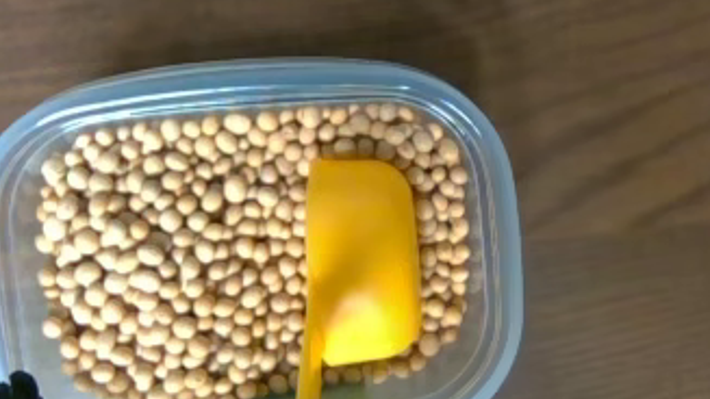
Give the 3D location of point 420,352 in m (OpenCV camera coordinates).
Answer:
(0.022, 0.051, 0.239)

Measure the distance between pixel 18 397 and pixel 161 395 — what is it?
143mm

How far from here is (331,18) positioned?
274 millimetres

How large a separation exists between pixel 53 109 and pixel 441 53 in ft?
0.480

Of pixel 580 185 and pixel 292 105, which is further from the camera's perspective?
pixel 580 185

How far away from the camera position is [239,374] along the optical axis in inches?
9.01

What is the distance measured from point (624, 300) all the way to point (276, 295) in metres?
0.156

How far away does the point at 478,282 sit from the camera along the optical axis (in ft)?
0.756

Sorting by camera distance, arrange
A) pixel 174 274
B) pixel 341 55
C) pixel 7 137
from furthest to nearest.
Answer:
pixel 341 55 → pixel 174 274 → pixel 7 137

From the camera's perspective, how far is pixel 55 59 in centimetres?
26.9

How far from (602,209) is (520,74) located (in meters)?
0.066

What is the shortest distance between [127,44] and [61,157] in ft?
0.232

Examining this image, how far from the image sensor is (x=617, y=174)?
29.0cm

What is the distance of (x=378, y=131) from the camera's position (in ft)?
0.726

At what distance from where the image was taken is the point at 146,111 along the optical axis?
0.693 feet

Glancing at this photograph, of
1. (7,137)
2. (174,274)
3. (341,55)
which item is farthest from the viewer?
(341,55)

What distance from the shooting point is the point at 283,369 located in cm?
23.3

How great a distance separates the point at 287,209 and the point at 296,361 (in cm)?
5.0

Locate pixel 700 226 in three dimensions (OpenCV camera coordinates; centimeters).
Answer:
(14.8, 1.2, 29.5)

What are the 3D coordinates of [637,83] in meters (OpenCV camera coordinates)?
(0.117, -0.048, 0.286)

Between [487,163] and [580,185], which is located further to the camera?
[580,185]

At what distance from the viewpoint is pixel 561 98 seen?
0.284m

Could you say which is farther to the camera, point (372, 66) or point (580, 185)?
point (580, 185)
